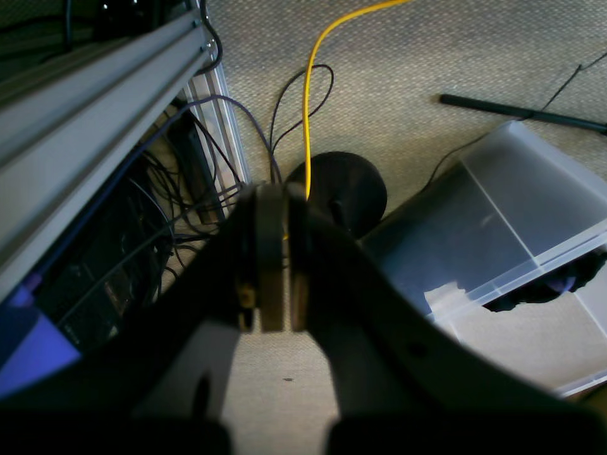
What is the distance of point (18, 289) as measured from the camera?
0.143m

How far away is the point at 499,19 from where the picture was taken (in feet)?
1.850

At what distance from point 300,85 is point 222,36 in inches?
5.89

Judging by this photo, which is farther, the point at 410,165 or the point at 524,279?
the point at 410,165

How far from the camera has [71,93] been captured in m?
0.198

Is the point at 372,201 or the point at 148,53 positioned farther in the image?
the point at 372,201

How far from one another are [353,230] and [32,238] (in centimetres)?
65.4

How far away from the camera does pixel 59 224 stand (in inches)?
6.81

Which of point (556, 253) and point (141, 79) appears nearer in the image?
point (141, 79)

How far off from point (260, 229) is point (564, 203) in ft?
1.801

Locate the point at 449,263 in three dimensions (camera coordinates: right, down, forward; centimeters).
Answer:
(24.5, 6.0, 59.9)

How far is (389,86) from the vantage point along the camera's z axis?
24.27 inches

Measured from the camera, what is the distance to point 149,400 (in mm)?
49

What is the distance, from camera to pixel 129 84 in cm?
26.1

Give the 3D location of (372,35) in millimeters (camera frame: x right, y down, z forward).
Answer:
(110, -310, 564)

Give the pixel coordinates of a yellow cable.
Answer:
(306, 95)

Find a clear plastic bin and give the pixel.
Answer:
(540, 253)

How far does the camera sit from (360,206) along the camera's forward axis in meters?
0.735

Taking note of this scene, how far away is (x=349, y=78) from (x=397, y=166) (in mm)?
205
